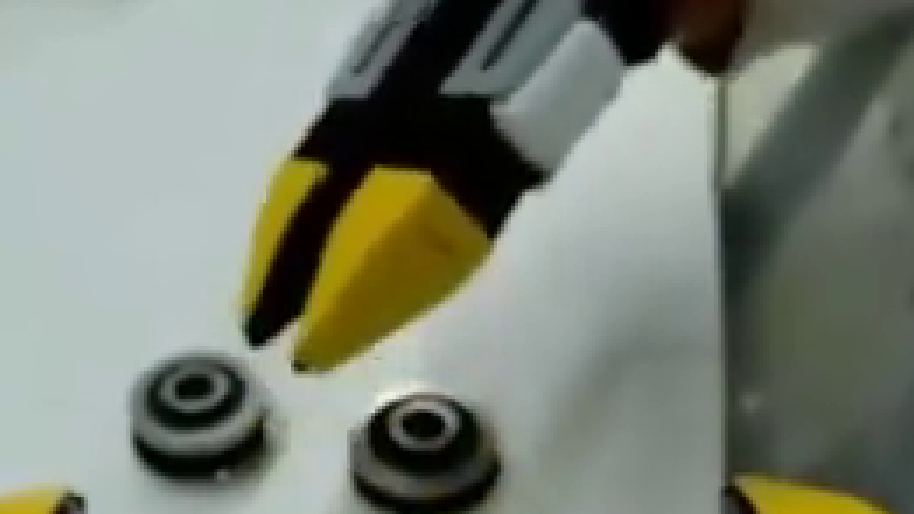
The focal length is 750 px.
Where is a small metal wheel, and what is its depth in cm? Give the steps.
Location: (425, 456)
Opposite edges: (351, 456), (499, 456)
Size in the image = 499 - 351 = 148 px
True size: about 4.0 cm
Depth = focal length * true size / size in the image = 750 * 4.0 / 148 = 20.3 cm
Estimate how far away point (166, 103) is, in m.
0.462
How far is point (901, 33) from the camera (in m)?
0.268
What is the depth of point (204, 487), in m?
0.198
